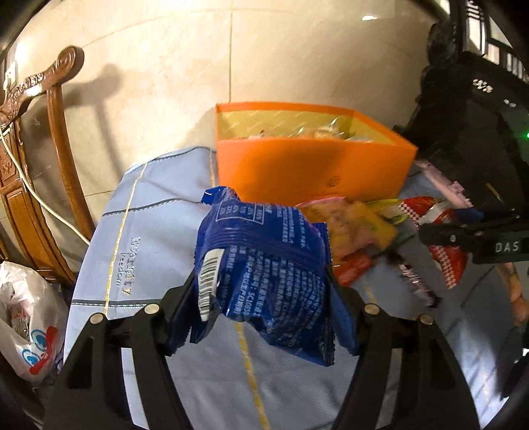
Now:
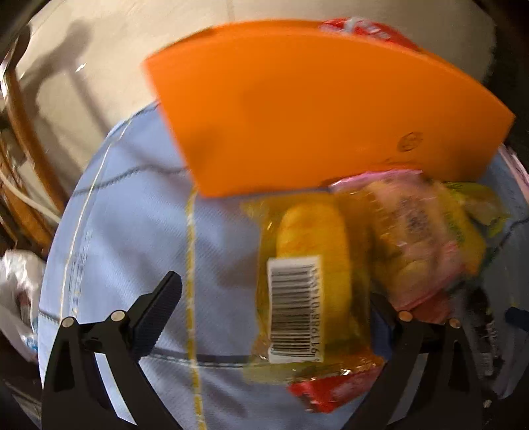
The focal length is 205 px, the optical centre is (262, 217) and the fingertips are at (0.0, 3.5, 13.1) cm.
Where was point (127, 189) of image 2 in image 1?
[169, 210]
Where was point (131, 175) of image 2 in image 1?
[169, 202]
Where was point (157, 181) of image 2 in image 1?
[192, 206]
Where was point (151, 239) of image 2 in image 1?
[195, 238]
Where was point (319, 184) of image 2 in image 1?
[288, 206]
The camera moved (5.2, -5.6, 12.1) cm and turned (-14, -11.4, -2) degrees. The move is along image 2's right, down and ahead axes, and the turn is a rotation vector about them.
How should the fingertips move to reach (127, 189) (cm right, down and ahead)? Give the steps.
Match in image 1: (169, 210)
Lens distortion: too large to triangulate
Depth ≈ 17.2 cm
Right of the camera ≈ -13.5 cm
Down from the camera ≈ -2.8 cm
Offset = (right, down, depth) - fingertips = (-13.5, -2.8, 17.2) - (0.0, 3.5, 13.1) = (-13.5, -6.3, 4.1) cm
Between the fingers? no
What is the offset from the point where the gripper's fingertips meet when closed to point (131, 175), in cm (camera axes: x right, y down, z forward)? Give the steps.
Match in image 1: (169, 202)
Lens distortion: too large to triangulate
Depth ≈ 18.2 cm
Right of the camera ≈ -13.9 cm
Down from the camera ≈ -4.4 cm
Offset = (right, down, depth) - fingertips = (-13.9, -4.4, 18.2) - (0.0, 3.5, 13.1) = (-13.9, -7.9, 5.1) cm
Between the fingers? no
